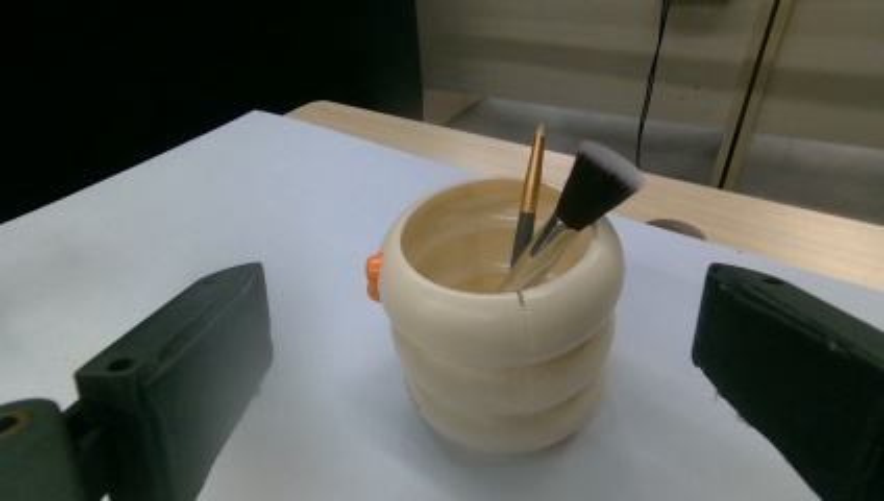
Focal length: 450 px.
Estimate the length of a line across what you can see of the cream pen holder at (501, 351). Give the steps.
True span ≈ 12.4 cm
Edges: (466, 445), (512, 180)
Span in pixels = √((512 − 466)² + (445 − 180)²) = 269 px
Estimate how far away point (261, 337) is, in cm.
8.5
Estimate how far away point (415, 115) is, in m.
1.440
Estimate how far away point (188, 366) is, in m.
0.064
